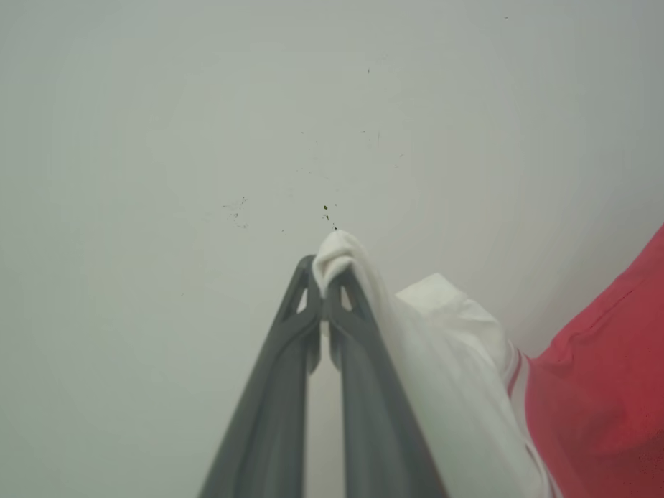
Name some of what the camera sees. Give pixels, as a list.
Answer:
- white sleeve (450,365)

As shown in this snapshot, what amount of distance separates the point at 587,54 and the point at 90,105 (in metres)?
0.593

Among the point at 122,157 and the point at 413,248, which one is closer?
the point at 122,157

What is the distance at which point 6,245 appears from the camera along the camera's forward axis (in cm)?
34.9

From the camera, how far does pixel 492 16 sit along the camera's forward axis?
1.313ft

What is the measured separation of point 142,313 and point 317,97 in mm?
302

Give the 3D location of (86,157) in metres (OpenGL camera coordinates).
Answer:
(-0.251, 0.094, -0.357)

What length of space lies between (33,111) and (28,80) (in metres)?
0.032

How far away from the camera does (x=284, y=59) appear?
0.376m

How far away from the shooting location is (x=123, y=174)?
36.3 centimetres

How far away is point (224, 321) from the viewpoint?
402 millimetres

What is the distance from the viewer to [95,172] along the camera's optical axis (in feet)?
1.177

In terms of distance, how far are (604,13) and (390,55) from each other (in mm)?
293

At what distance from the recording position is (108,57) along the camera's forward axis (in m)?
0.350

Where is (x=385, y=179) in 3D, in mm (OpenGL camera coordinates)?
(63, 81, -405)

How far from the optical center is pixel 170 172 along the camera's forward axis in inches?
14.58

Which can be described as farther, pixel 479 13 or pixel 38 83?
pixel 479 13
